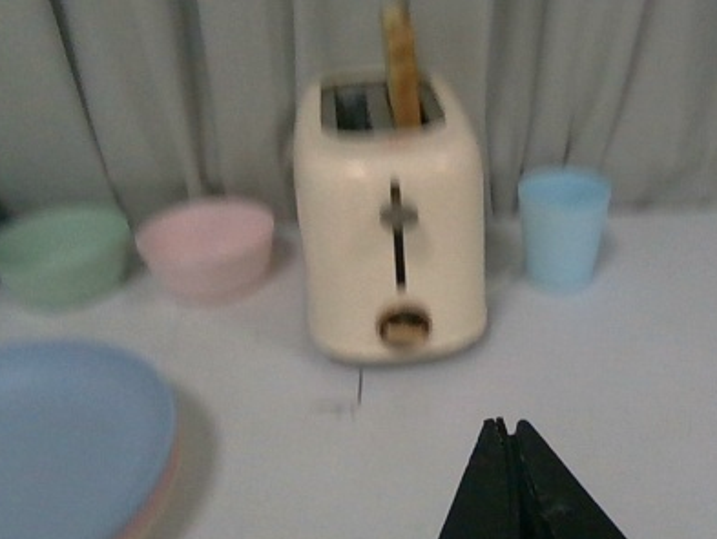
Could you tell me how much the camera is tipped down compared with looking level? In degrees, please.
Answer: about 30°
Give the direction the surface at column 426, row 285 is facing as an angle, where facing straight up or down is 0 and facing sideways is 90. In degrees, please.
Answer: about 87°
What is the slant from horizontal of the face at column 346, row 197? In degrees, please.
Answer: about 83°
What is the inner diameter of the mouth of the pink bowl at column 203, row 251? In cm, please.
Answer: about 11.5 cm
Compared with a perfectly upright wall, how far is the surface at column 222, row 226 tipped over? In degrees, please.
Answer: about 37°
